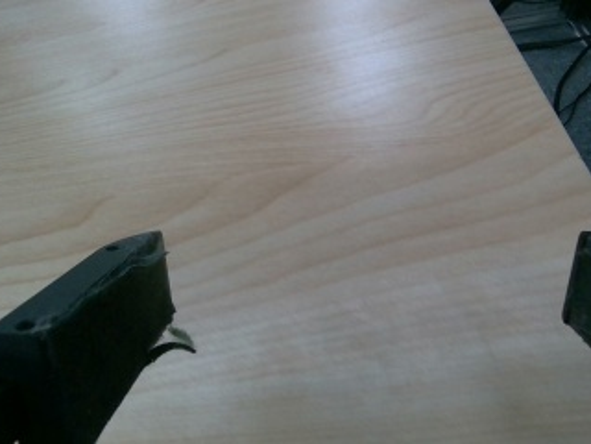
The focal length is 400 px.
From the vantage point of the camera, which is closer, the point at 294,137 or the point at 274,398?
the point at 274,398

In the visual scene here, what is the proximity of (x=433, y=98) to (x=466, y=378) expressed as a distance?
123 mm

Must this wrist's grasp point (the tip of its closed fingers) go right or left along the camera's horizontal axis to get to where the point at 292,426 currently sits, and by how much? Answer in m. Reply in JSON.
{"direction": "left", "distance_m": 0.020}

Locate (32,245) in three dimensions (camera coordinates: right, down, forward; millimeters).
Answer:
(-111, 10, 181)

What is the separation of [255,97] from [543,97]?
13.6cm

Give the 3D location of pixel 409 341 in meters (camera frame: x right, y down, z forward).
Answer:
(0.036, 0.038, 0.125)

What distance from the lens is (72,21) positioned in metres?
0.289

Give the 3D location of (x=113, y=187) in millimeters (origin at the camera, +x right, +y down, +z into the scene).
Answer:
(-82, -16, 190)

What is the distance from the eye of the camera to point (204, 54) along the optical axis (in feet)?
0.773

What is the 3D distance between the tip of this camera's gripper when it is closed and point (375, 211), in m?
0.046

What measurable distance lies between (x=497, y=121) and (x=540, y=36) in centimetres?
128.6

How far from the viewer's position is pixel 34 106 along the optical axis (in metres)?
0.240

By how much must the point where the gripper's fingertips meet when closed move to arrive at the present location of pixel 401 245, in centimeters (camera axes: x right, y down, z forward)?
(1.9, 0.2, 3.3)

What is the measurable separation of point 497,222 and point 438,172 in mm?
31

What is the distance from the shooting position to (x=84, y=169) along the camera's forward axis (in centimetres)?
20.1

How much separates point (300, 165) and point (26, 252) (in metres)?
0.121

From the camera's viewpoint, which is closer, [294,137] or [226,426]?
[226,426]

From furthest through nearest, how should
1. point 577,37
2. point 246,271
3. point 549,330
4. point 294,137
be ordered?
point 577,37 > point 294,137 > point 246,271 > point 549,330

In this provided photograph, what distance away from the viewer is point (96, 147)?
0.209 meters

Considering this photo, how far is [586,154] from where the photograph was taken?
35.23 inches

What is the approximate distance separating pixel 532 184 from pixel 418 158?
4.5 centimetres

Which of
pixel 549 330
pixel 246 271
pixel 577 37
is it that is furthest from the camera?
pixel 577 37

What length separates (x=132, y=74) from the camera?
0.238 m

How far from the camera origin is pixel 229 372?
13.3 centimetres

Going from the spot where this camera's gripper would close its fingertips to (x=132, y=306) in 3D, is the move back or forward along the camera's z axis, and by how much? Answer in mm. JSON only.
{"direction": "back", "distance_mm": 35}

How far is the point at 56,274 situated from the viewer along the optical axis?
16.8 cm

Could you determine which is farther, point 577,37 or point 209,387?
point 577,37
